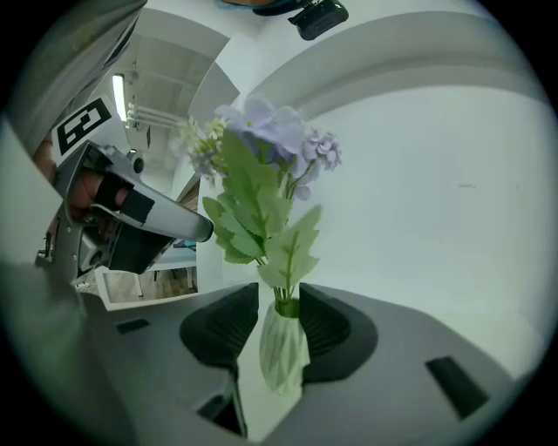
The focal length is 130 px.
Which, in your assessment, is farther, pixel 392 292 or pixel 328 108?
pixel 328 108

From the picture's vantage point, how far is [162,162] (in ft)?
9.943

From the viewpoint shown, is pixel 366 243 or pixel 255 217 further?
pixel 366 243

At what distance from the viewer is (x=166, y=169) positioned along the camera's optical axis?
3271 millimetres

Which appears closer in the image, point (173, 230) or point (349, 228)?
point (173, 230)

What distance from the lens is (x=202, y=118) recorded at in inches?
22.05

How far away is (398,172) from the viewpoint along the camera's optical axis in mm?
229

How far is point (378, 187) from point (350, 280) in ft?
0.795

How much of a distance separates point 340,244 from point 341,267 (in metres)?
0.064

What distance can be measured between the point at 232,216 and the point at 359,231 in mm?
304

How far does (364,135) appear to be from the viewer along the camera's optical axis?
0.907 ft

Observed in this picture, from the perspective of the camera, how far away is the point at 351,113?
11.49 inches

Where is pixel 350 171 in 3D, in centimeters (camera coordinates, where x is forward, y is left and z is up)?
(31.0, -18.6, 13.3)

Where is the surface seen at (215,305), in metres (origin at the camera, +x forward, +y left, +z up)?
(0.066, 0.038, -0.050)

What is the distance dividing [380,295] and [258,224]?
0.344m

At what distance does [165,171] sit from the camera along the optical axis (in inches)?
129.49

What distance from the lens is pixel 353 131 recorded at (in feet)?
0.972

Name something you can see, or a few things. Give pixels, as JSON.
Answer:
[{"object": "small white faceted vase", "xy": [283, 348]}]
